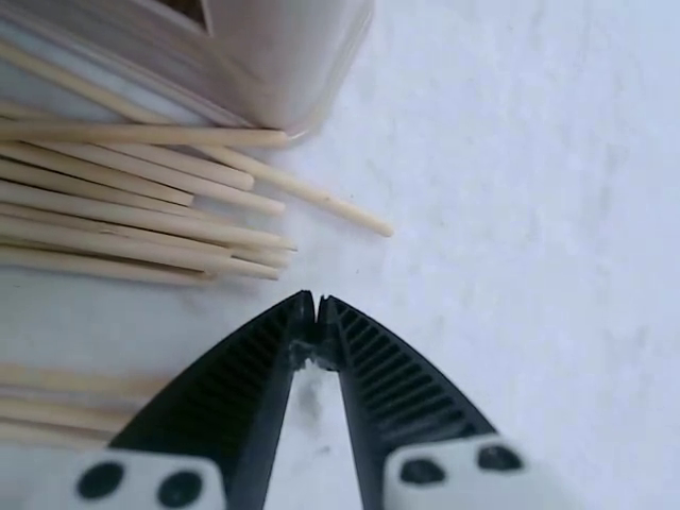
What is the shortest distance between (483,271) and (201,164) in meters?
0.112

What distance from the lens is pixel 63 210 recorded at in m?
0.154

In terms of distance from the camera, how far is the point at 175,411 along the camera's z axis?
0.303 ft

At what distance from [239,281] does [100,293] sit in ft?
0.148

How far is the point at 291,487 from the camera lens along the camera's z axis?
0.537 feet

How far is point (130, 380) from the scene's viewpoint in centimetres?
15.7

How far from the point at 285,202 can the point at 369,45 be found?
0.072 metres

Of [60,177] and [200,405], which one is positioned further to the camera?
[60,177]

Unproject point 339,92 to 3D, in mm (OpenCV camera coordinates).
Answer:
(-4, -63, 185)

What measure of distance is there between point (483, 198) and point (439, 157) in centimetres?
2.4

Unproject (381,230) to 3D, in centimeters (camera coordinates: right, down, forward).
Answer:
(1.1, -0.9, 17.8)

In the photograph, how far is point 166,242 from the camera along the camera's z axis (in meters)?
0.161

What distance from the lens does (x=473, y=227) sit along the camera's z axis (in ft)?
0.617

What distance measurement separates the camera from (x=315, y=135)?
181 millimetres

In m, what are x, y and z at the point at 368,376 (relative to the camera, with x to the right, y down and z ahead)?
(0.004, 0.027, 0.105)

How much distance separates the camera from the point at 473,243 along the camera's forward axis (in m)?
0.187

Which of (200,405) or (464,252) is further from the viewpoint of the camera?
(464,252)

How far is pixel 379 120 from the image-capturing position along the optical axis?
0.186 meters

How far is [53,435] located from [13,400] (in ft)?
0.054

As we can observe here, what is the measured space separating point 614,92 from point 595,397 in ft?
0.421
